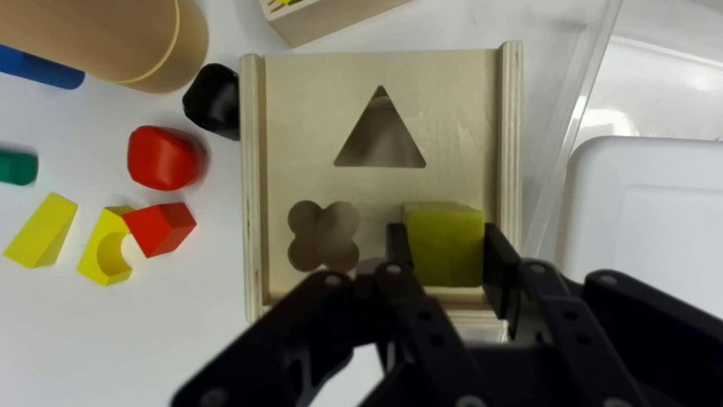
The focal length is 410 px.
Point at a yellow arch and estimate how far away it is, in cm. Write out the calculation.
Location: (98, 243)
Endpoints: (104, 208), (104, 285)
Size in pixels = 285 - 208 = 77 px
Actual size ≈ 6.5 cm
Distance from the camera = focal length · actual size / size in pixels = 410 · 6.5 / 77 = 34.6 cm
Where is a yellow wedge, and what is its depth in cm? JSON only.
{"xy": [40, 232], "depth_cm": 36.7}
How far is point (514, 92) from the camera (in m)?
0.20
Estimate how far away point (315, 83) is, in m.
0.22
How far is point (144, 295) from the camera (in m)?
0.38
